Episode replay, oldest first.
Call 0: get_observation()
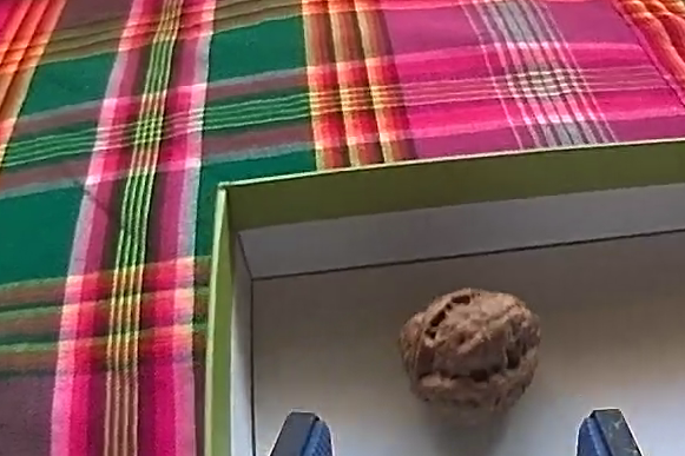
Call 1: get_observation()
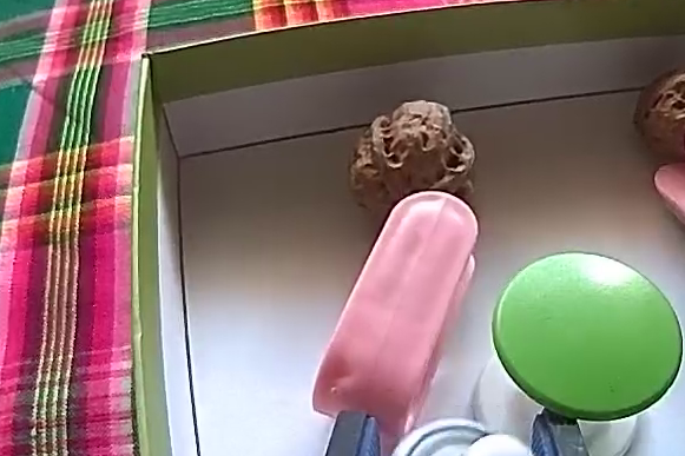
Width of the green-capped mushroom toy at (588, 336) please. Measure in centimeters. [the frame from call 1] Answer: 3.2 centimetres
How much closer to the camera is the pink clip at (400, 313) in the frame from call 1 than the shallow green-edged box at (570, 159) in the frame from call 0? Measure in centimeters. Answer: 4.5 centimetres
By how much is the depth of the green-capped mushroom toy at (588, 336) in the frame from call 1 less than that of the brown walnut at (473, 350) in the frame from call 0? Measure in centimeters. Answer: 2.6 centimetres
